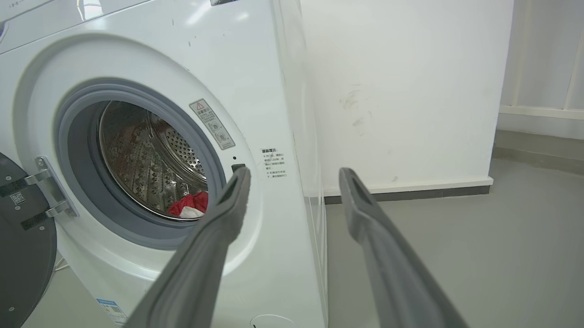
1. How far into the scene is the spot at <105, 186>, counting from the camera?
0.494 m, roughly.
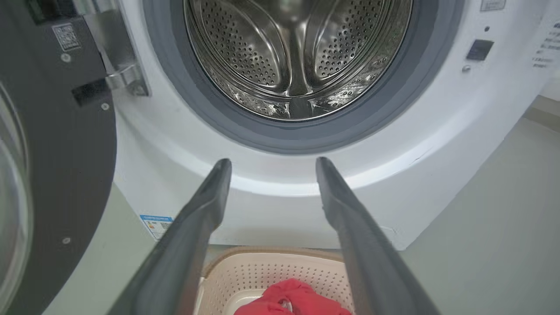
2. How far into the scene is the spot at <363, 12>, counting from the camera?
0.552 m, roughly.
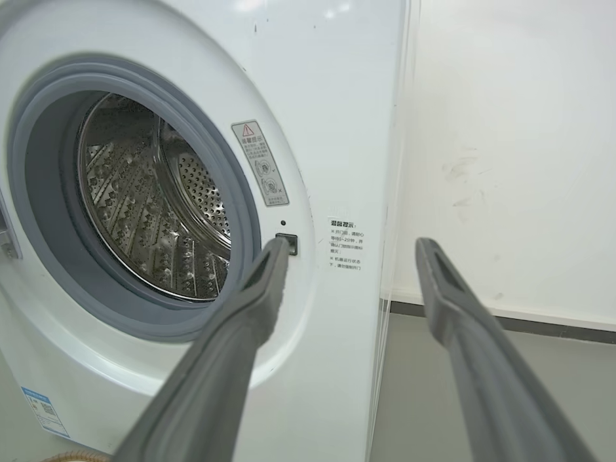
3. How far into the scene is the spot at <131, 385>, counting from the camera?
0.485 m, roughly.
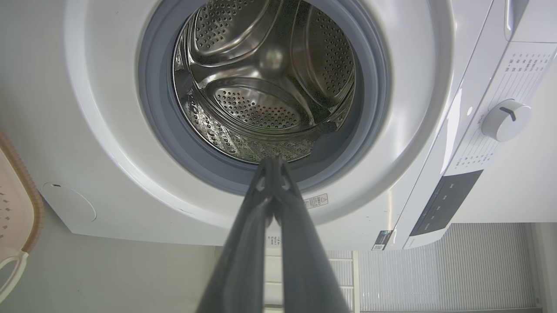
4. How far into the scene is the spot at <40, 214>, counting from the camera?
0.309 m, roughly.
